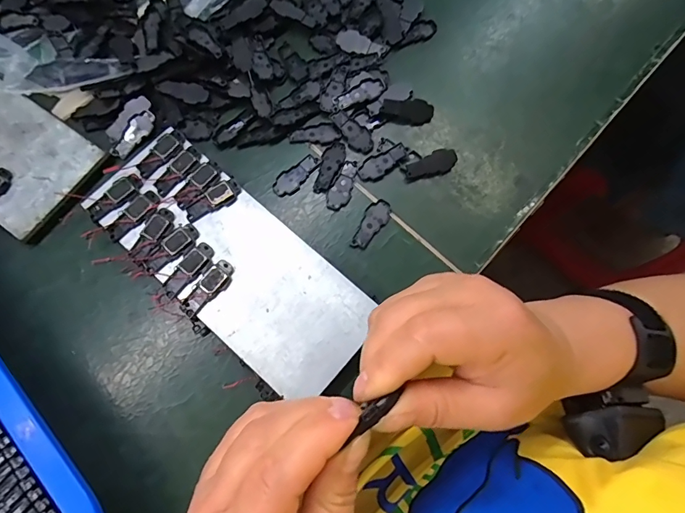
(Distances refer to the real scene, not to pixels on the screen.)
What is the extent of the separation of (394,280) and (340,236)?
4.8 centimetres

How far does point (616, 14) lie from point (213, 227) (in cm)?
37.6

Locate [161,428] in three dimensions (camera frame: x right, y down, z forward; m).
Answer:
(-0.110, 0.104, 0.255)

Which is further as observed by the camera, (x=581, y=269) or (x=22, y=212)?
(x=581, y=269)

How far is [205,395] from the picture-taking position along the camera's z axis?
26.0 centimetres

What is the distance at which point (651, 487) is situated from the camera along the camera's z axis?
0.181 meters

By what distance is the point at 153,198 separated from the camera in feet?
0.905

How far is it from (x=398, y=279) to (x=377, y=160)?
0.089 m

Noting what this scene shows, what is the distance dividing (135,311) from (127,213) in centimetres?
6.4

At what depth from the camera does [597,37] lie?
358 millimetres

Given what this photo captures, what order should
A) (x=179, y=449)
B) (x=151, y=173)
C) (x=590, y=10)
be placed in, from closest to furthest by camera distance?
(x=179, y=449)
(x=151, y=173)
(x=590, y=10)

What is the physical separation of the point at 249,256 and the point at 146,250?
64 mm

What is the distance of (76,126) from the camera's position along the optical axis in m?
0.310

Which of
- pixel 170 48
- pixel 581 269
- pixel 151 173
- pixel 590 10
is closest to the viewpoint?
pixel 151 173

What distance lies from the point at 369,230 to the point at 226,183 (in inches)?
3.98

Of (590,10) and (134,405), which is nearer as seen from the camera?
(134,405)

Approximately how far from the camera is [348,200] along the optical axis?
0.978 ft

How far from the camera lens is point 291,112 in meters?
0.312

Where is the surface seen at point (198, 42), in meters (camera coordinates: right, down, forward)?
(-0.108, -0.160, 0.313)

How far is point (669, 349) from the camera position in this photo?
244mm

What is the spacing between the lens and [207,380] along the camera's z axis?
263 mm

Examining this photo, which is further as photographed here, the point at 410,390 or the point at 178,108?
the point at 178,108

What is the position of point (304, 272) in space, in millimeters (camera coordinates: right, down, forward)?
(-24, 10, 267)
